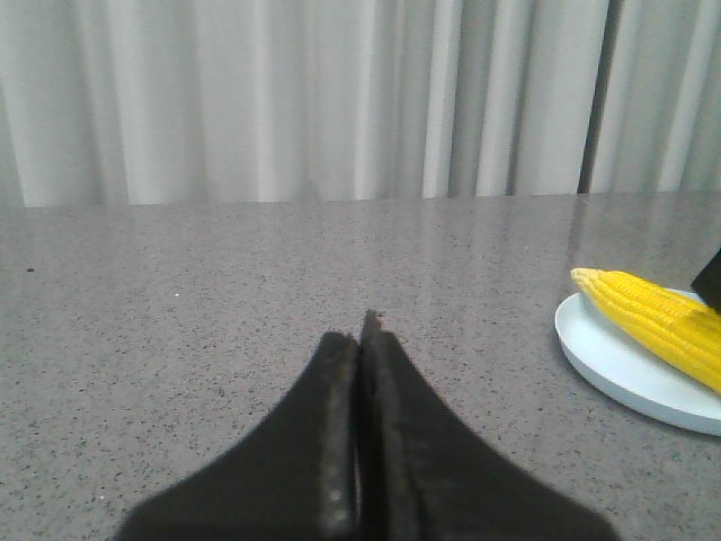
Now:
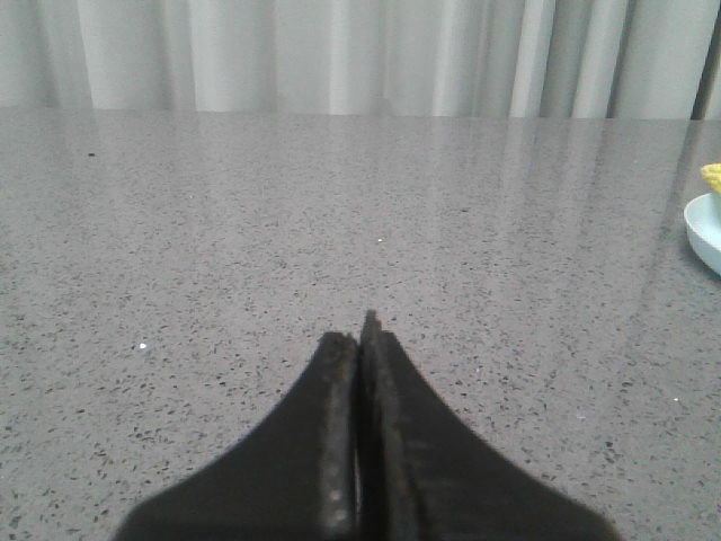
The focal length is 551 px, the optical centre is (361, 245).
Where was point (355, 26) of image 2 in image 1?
[278, 123]
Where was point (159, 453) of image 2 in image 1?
out of view
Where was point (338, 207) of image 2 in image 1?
[267, 317]
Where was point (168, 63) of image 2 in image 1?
[99, 158]
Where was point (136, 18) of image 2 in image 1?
[67, 119]
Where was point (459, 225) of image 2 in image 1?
hidden
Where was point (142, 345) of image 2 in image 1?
[95, 492]
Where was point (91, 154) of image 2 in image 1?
[27, 265]
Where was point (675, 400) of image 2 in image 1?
hidden
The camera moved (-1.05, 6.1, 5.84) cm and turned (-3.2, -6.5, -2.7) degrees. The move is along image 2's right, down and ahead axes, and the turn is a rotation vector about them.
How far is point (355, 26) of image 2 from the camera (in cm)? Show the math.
Match in image 1: (278, 123)
Lens distortion: small
Without the rotation = (278, 123) rotated by (3.2, 6.5, 2.7) degrees = (347, 89)
Shift in y = 89 − 26 = 63 px
Pixels from centre = 89 − 245 = -156 px
Depth = (focal length × move down − pixels from centre × move ahead) / shift = (551 × 6.1 − (-156) × 5.84) / 63 = (3361.1 − (-911.04)) / 63 = 4272.14 / 63 = 67.8 cm
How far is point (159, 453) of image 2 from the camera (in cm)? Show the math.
Match in image 1: out of view, so can't triangulate
Estimated depth ≈ 19.8 cm
